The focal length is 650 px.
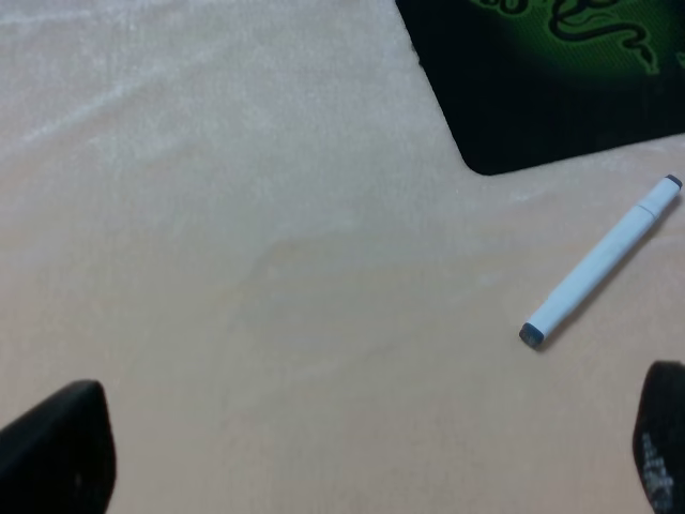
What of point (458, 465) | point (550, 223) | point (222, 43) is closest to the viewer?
point (458, 465)

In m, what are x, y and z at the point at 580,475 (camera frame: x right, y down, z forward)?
(0.122, 0.114, 0.335)

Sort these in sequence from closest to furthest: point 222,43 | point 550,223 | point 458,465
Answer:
point 458,465 → point 550,223 → point 222,43

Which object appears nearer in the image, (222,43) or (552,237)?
(552,237)

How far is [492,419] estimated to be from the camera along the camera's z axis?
0.352 meters

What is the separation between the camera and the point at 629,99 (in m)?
0.469

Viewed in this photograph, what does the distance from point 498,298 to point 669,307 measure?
0.098 meters

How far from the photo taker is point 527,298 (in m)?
0.389

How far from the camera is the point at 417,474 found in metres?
0.338

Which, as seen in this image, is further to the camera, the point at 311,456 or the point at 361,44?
the point at 361,44

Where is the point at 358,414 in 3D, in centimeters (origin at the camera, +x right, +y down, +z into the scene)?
(0.9, 8.8, 35.5)

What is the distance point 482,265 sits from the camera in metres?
0.401

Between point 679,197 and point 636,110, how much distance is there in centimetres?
7.7

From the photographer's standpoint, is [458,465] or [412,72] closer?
[458,465]

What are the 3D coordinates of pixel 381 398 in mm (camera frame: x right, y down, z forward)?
(22, 80, 359)

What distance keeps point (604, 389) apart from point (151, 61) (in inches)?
15.35

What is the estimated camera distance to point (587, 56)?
492 mm

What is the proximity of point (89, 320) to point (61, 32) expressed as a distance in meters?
0.262

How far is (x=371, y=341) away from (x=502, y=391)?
0.253 feet

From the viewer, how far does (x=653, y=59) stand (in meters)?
0.489

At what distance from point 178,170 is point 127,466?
19.6cm

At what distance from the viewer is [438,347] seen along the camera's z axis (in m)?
0.374

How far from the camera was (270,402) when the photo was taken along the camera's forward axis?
1.179 feet
